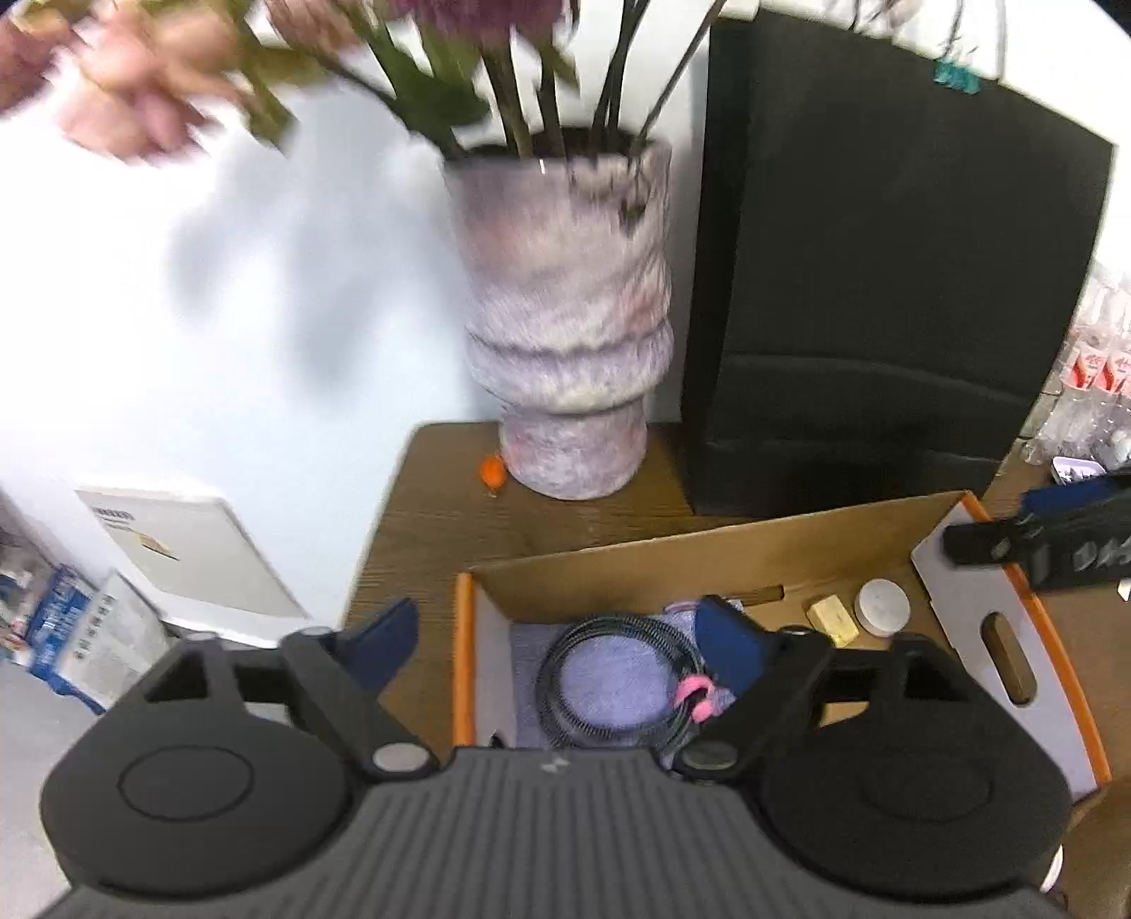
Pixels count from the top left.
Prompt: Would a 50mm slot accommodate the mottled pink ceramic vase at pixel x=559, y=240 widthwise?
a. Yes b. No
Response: b.

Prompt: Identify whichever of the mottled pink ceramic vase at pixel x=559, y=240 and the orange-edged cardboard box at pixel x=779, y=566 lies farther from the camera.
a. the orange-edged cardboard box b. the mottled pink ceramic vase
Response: a.

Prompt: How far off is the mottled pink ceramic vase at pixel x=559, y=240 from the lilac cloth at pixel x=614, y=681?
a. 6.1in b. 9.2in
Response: b.

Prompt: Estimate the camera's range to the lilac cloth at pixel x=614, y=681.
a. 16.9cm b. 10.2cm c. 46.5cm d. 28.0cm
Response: d.

